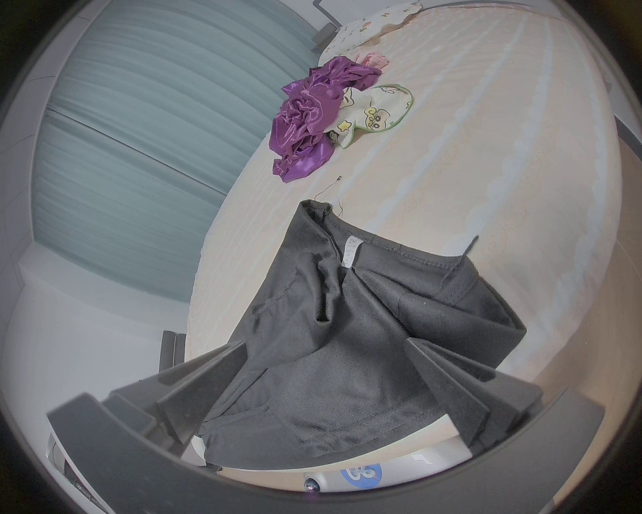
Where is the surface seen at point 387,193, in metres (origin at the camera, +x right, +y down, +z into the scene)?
(0.067, -0.064, 0.161)

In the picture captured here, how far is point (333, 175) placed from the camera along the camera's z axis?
23.8 cm

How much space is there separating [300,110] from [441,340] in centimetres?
33.8

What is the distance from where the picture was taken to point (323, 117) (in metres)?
0.197

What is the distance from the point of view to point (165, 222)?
132.3 centimetres

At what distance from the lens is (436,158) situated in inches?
5.14

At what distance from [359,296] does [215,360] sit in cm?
10.0

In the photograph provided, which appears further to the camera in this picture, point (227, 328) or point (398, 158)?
point (227, 328)

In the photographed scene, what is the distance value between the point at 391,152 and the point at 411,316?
178 mm

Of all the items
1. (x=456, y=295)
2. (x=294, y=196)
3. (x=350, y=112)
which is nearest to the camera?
(x=456, y=295)

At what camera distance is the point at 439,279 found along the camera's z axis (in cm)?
9.8

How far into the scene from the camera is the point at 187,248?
1.571 m

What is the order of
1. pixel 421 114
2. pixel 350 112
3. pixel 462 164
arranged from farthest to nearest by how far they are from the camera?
1. pixel 350 112
2. pixel 421 114
3. pixel 462 164

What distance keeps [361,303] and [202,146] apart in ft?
5.580

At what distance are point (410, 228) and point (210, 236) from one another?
124.6 centimetres

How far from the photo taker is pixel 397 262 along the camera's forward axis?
127 millimetres

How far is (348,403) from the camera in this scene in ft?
0.339

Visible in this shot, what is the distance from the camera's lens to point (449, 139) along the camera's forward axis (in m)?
0.124

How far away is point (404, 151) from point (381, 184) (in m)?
0.049

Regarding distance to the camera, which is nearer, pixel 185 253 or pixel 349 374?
pixel 349 374

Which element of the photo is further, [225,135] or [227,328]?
[225,135]

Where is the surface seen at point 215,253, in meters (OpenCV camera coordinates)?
(-0.445, -0.018, 0.670)

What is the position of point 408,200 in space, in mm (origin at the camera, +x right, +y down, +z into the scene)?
(79, -51, 141)
